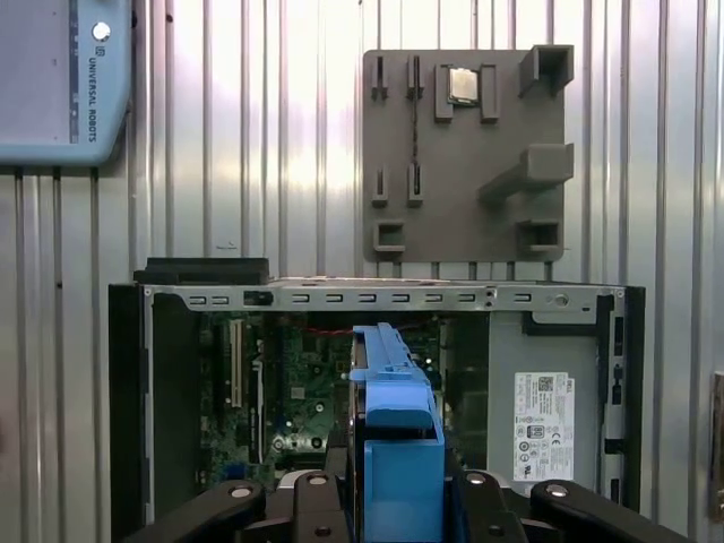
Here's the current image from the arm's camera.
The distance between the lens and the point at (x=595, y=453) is 314 mm.
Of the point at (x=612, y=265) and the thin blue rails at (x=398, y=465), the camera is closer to the thin blue rails at (x=398, y=465).
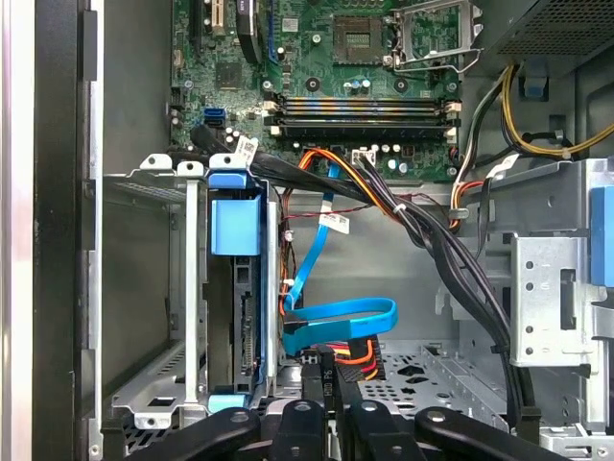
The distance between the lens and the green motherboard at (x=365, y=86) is 314 mm.
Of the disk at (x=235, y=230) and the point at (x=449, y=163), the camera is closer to the disk at (x=235, y=230).
